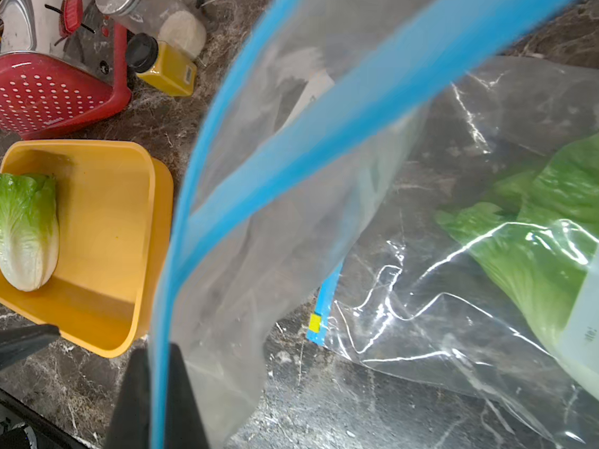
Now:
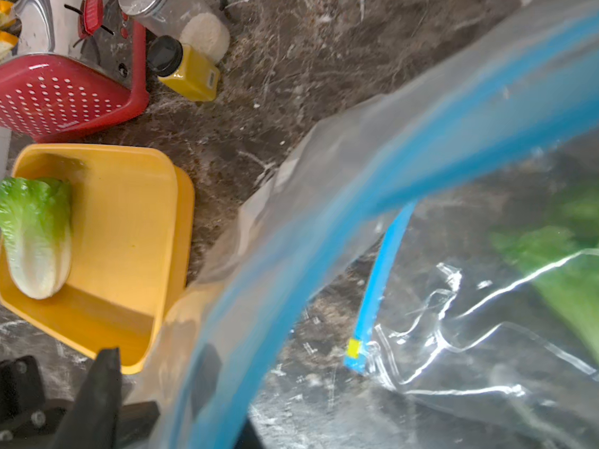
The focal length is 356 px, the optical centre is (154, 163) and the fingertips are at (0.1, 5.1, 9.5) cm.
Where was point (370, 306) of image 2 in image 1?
[330, 283]
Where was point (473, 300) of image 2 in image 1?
[418, 273]
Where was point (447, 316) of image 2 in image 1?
[395, 289]
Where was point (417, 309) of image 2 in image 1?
[372, 285]
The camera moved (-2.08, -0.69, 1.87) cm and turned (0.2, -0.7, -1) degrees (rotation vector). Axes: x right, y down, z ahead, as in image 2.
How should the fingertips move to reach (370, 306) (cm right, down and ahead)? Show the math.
In image 1: (330, 283)
Lens distortion: small
With the camera's turn undone = (330, 283) rotated by (-0.2, 0.7, 1) degrees = (334, 288)
Parallax in x = 334 − 370 = -36 px
Pixels from centre = 334 − 154 = 180 px
Depth = (focal length × move right − pixels from centre × move ahead) ÷ parallax = (356 × (-2.08) − 180 × 1.87) ÷ (-36) = (-740.48 − 336.6) ÷ (-36) = -1077.08 ÷ (-36) = 29.9 cm
Right of the camera ≈ 18.1 cm
Down from the camera ≈ 11.3 cm
From the fingertips = (right, down, depth) − fingertips = (18.1, 11.3, 29.9) − (0.1, 5.1, 9.5) = (18.0, 6.2, 20.4) cm
Between the fingers? no
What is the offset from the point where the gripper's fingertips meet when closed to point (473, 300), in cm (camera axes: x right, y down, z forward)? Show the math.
In image 1: (418, 273)
Lens distortion: small
With the camera's turn undone = (418, 273) rotated by (-0.2, 0.7, 1) degrees = (423, 280)
Parallax in x = 423 − 473 = -50 px
Pixels from centre = 423 − 154 = 269 px
Depth = (focal length × move right − pixels from centre × move ahead) ÷ parallax = (356 × (-2.08) − 269 × 1.87) ÷ (-50) = (-740.48 − 503.03) ÷ (-50) = -1243.51 ÷ (-50) = 24.9 cm
Right of the camera ≈ 22.4 cm
Down from the camera ≈ 8.9 cm
From the fingertips = (right, down, depth) − fingertips = (22.4, 8.9, 24.9) − (0.1, 5.1, 9.5) = (22.3, 3.8, 15.4) cm
Between the fingers? no
